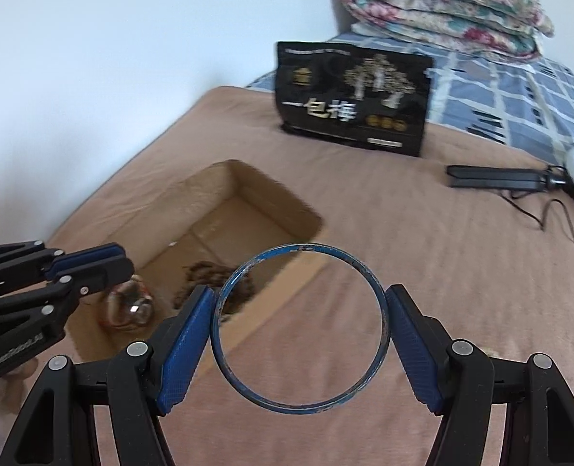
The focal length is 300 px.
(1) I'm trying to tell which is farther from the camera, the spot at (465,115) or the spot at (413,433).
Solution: the spot at (465,115)
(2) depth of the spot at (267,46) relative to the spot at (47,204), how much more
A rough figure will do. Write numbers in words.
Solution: two hundred ninety-six millimetres
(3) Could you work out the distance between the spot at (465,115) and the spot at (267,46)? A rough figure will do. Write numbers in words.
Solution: five hundred thirty-two millimetres
